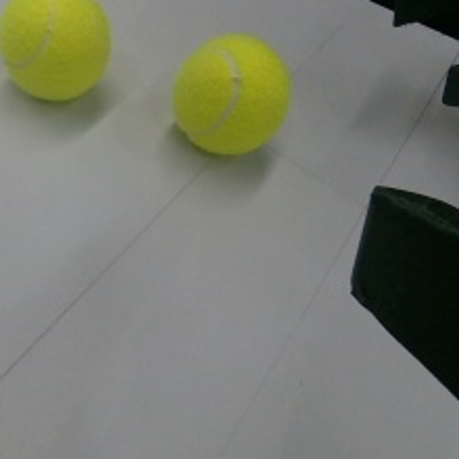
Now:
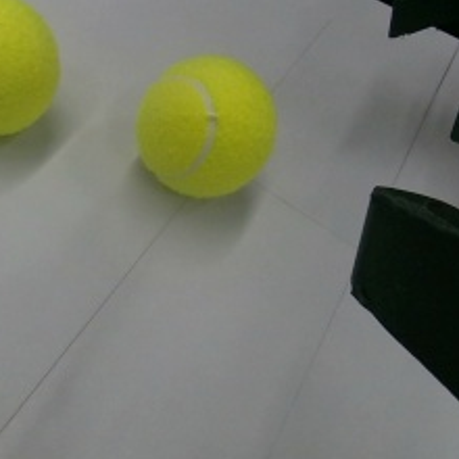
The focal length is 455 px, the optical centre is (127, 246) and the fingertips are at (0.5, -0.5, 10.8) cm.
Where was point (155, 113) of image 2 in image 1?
[188, 78]
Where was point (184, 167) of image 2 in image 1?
[211, 122]
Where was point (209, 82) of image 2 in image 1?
[234, 52]
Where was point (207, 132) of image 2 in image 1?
[231, 91]
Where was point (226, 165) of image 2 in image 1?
[247, 120]
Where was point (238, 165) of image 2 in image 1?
[257, 121]
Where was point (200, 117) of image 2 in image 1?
[226, 78]
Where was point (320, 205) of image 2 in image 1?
[329, 171]
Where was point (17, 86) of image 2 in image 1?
[78, 55]
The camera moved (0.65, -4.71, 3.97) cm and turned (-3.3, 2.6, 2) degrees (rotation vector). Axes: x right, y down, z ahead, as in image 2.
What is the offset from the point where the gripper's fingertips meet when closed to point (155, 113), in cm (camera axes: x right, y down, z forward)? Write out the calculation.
Match in image 1: (188, 78)
Lens distortion: small
Without the rotation = (188, 78) rotated by (3.3, -2.6, -2) degrees = (162, 47)
Parallax in y = 47 - 113 = -66 px
Pixels from centre = 47 - 246 = -199 px
Depth = (focal length · move down - pixels from centre · move ahead) / parallax = (455 · (-4.71) - (-199) · 3.97) / (-66) = (-2143.05 - (-790.03)) / (-66) = -1353.02 / (-66) = 20.5 cm
Right of the camera = (x - centre x) · depth / focal length = (155 - 127) · 20.5 / 455 = 1.3 cm
Down from the camera = (y - centre y) · depth / focal length = (113 - 246) · 20.5 / 455 = -6.0 cm
From the fingertips = (right, down, depth) - fingertips = (1.3, -6.0, 20.5) - (0.5, -0.5, 10.8) = (0.8, -5.5, 9.7) cm
Would the fingertips close on that exact spot? no
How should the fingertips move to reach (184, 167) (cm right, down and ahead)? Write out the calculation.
Match in image 1: (211, 122)
Lens distortion: small
Without the rotation = (211, 122) rotated by (3.3, -2.6, -2) degrees = (186, 92)
Parallax in y = 92 - 167 = -75 px
Pixels from centre = 92 - 246 = -154 px
Depth = (focal length · move down - pixels from centre · move ahead) / parallax = (455 · (-4.71) - (-154) · 3.97) / (-75) = (-2143.05 - (-611.38)) / (-75) = -1531.67 / (-75) = 20.4 cm
Right of the camera = (x - centre x) · depth / focal length = (184 - 127) · 20.4 / 455 = 2.6 cm
Down from the camera = (y - centre y) · depth / focal length = (167 - 246) · 20.4 / 455 = -3.5 cm
From the fingertips = (right, down, depth) - fingertips = (2.6, -3.5, 20.4) - (0.5, -0.5, 10.8) = (2.1, -3.0, 9.6) cm
Would the fingertips close on that exact spot? no
